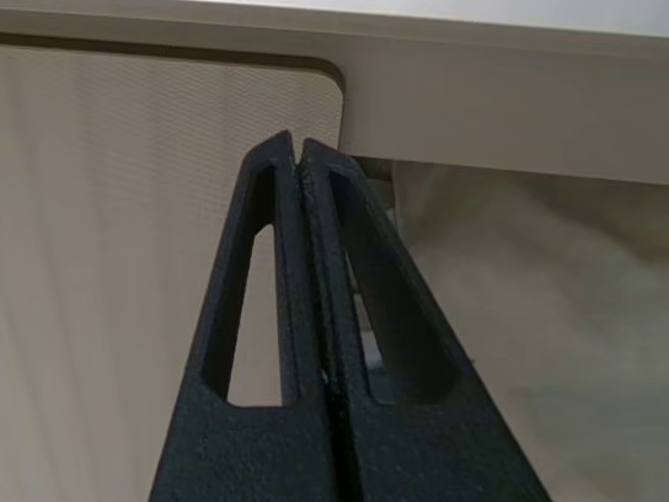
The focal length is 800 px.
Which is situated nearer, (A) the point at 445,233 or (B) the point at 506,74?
(B) the point at 506,74

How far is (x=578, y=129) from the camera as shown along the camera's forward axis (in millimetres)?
485

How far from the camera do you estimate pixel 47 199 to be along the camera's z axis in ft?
1.734

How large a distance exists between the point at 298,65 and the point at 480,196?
1.176 feet

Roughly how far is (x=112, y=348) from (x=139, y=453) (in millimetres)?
164

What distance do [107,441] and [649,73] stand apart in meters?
0.558

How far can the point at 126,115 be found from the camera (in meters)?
0.475

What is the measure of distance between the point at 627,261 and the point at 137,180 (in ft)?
1.523

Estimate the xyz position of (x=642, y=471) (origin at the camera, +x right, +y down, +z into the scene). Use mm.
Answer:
(285, 205, 811)

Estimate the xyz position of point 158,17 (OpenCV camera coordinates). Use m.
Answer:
(-0.098, -0.130, 0.432)

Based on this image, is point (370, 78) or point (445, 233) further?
point (445, 233)

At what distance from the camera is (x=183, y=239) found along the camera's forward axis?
0.551 m

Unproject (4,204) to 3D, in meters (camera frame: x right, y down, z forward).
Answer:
(-0.229, -0.032, 0.534)

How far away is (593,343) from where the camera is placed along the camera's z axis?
0.769 metres

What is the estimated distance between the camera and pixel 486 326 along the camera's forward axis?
2.512 ft

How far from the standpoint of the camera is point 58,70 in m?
0.453

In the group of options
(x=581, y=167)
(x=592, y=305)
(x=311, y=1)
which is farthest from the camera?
(x=592, y=305)

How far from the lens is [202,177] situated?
50.9 cm

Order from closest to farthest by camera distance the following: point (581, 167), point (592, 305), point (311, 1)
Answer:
point (311, 1), point (581, 167), point (592, 305)

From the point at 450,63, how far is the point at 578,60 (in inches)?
2.64

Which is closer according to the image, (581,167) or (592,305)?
(581,167)

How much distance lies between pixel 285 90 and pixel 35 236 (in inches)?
8.85

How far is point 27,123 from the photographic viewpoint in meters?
0.481
